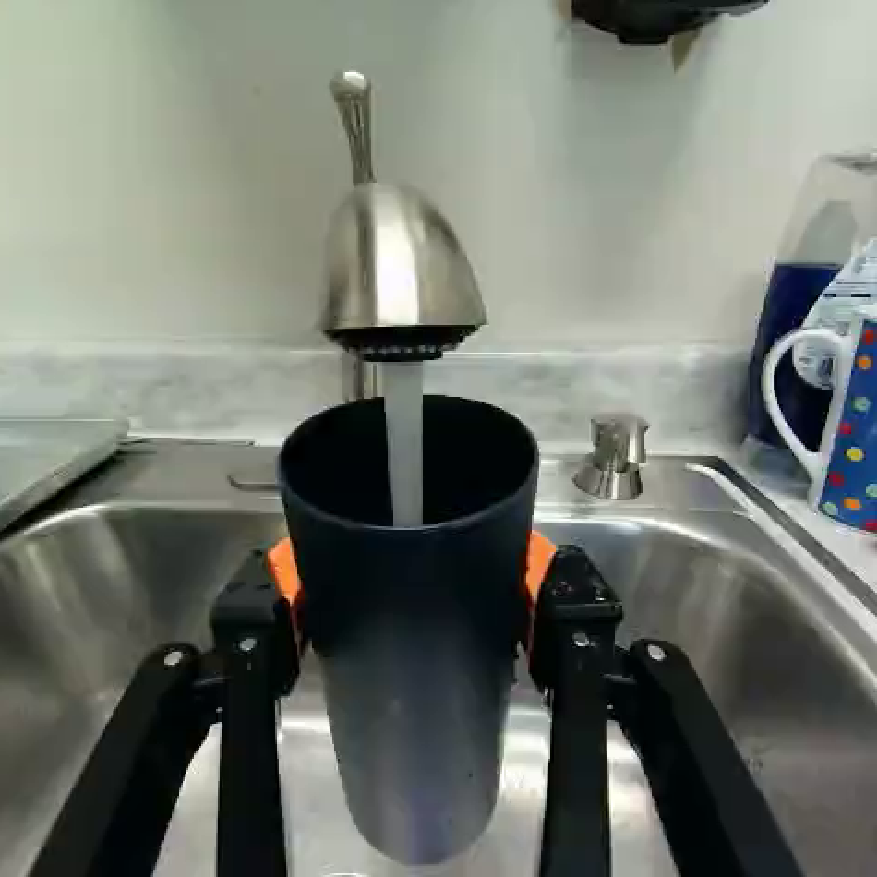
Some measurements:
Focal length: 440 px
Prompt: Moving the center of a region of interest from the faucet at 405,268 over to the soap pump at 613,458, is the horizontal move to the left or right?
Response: Right

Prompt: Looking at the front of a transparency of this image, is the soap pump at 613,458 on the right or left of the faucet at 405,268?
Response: Right

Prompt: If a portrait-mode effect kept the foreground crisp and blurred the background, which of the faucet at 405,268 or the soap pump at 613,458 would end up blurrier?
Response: The soap pump

